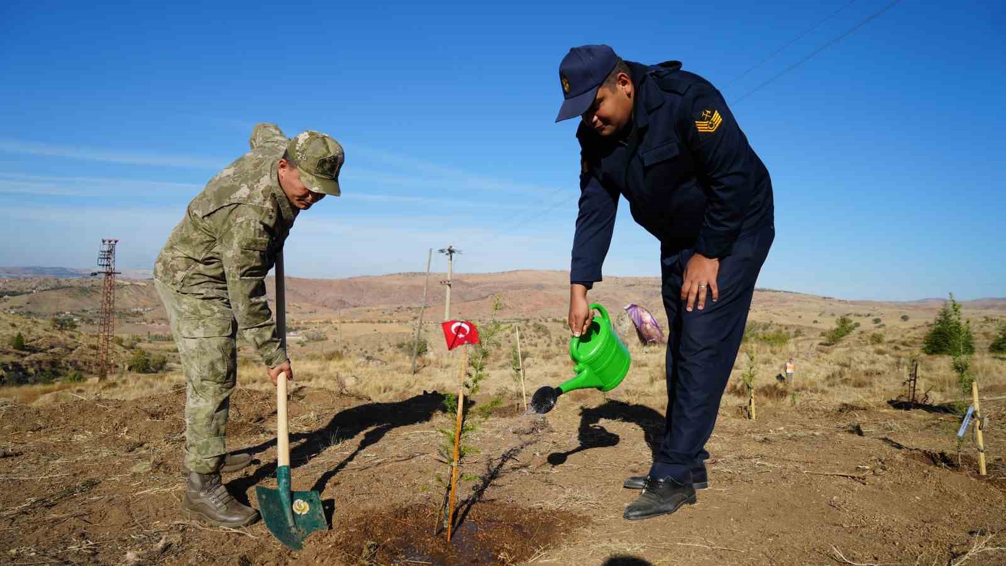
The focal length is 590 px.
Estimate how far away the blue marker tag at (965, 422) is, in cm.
403.1
